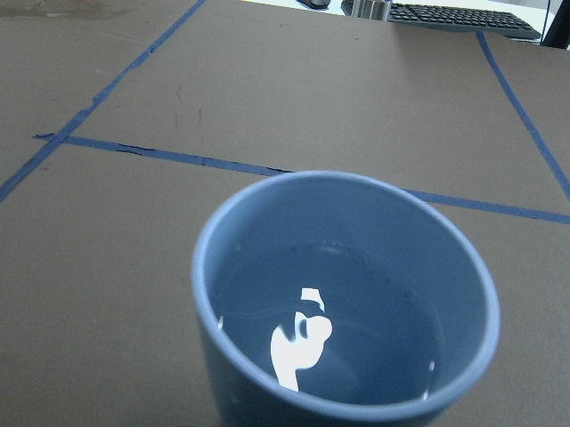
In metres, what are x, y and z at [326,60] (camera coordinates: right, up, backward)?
(0.046, 0.174, -0.472)

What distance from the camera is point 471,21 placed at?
934mm

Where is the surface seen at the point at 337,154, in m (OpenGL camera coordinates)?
(0.041, 0.047, -0.335)

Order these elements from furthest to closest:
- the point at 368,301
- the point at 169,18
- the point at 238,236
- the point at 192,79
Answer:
1. the point at 169,18
2. the point at 192,79
3. the point at 368,301
4. the point at 238,236

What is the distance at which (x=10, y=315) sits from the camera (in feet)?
0.66

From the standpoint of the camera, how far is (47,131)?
1.046 feet

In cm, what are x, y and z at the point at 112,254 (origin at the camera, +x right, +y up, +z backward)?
(-9.9, -2.5, -23.6)

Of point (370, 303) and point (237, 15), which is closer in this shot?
point (370, 303)

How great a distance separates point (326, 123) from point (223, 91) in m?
0.11

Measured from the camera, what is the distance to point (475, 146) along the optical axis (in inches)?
14.42

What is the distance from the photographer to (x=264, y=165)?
0.32 m

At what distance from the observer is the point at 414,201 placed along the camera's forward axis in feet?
0.42

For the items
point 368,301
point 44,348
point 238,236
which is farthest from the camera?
point 44,348

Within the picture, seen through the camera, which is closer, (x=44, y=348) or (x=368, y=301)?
(x=368, y=301)

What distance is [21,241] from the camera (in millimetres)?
236

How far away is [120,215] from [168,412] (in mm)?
130

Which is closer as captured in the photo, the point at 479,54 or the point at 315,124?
the point at 315,124

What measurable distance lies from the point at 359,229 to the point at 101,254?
0.525 feet

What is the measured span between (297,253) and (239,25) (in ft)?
1.50

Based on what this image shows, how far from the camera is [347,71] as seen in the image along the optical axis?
45.7 cm

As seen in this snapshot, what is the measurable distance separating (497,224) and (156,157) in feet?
0.82

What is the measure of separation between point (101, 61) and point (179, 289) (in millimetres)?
302

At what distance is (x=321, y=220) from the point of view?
0.15 meters
